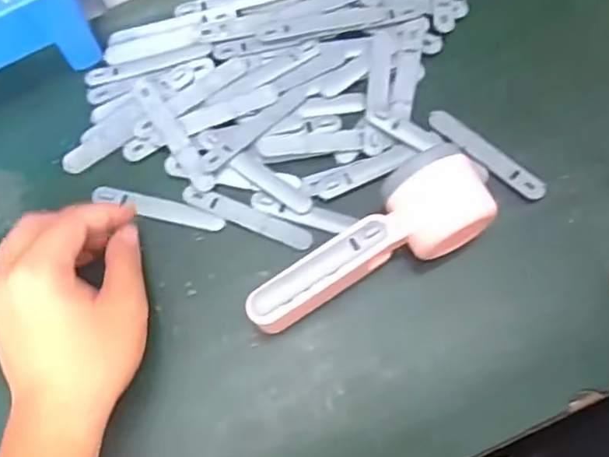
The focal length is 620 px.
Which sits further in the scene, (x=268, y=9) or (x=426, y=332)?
(x=268, y=9)

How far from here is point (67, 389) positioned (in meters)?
0.331

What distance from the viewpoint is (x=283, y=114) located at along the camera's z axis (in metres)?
0.458

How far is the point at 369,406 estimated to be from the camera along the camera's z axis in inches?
15.31

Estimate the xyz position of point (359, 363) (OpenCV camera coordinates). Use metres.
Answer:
(0.036, 0.089, 0.399)

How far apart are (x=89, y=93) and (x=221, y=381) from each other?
232 mm

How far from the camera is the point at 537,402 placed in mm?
387

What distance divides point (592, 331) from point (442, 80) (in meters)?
0.207

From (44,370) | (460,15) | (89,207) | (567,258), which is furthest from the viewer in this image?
(460,15)

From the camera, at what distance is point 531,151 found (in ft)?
1.516

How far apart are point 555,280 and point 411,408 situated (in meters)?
0.134

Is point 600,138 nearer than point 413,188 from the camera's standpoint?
No

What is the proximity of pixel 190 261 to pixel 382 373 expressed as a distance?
15.0 centimetres

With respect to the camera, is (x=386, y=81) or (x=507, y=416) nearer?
(x=507, y=416)

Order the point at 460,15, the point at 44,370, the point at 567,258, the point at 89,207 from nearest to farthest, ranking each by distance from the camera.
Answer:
the point at 44,370, the point at 89,207, the point at 567,258, the point at 460,15

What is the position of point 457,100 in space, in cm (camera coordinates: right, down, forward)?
(11.2, -9.0, 46.9)

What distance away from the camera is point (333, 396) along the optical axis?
39.2cm

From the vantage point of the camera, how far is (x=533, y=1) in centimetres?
49.0

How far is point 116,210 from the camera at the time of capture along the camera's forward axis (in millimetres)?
392

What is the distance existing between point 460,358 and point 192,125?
0.805ft

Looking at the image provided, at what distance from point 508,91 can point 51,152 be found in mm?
336

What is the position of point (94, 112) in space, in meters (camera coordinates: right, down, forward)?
(-0.151, -0.081, 0.464)

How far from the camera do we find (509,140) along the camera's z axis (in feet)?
1.532
